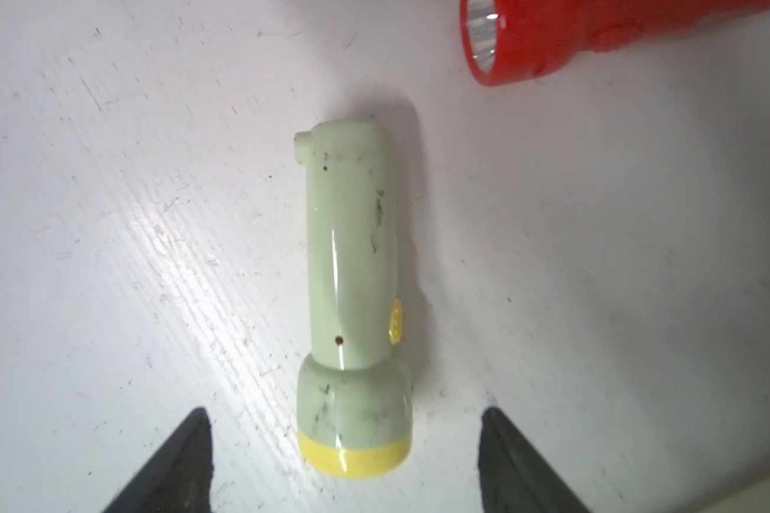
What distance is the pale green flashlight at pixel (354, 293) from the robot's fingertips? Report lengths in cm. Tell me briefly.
About 5.8 centimeters straight-line.
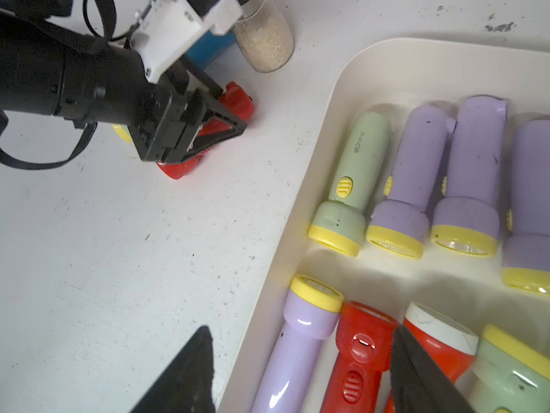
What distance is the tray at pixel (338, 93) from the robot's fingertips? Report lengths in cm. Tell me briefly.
About 19.5 centimeters straight-line.
